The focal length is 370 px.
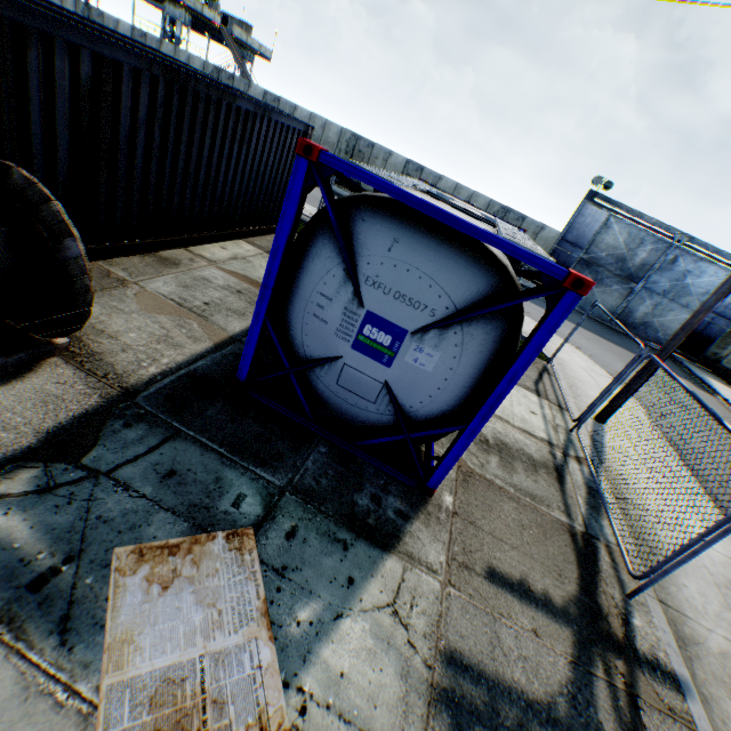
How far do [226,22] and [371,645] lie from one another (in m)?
53.2

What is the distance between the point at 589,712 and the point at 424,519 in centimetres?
210

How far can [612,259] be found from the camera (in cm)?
2284

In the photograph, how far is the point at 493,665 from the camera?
3.25 metres

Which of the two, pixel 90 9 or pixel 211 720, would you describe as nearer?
pixel 211 720

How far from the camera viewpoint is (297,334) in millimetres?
4387

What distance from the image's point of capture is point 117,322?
4.97 metres

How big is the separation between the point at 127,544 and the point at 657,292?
28975 mm

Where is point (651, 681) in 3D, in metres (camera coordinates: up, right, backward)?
(-3.23, 2.92, -3.73)

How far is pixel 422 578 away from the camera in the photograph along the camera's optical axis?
366 cm

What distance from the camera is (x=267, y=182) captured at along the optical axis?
944cm

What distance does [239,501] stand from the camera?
355 centimetres

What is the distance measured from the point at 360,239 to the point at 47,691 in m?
4.01

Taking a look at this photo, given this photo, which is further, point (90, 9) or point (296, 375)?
point (90, 9)

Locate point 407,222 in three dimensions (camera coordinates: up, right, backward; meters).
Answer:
(1.41, 0.41, -3.61)

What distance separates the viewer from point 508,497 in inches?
206

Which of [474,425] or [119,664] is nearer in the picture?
[119,664]

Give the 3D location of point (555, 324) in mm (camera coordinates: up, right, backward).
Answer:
(376, 1763, -3389)

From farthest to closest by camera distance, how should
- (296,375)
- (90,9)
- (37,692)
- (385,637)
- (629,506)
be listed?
(90,9), (629,506), (296,375), (385,637), (37,692)

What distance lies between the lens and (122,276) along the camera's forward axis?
5.93m

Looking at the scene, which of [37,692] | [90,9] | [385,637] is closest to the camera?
[37,692]

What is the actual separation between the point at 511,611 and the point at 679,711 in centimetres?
181

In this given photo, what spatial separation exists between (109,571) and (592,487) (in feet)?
22.7
